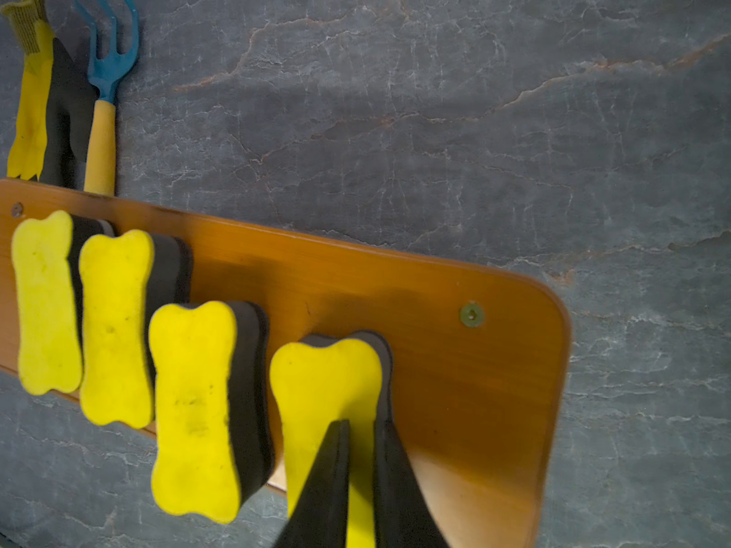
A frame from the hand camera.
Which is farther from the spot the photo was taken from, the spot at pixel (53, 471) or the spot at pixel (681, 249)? the spot at pixel (53, 471)
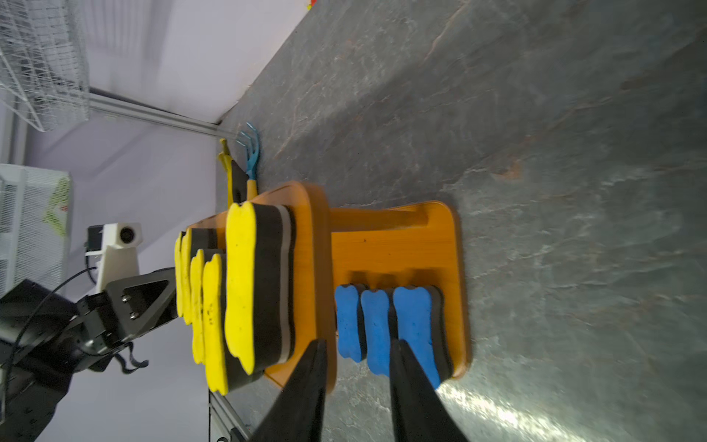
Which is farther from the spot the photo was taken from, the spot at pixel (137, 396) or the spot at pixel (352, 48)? the spot at pixel (137, 396)
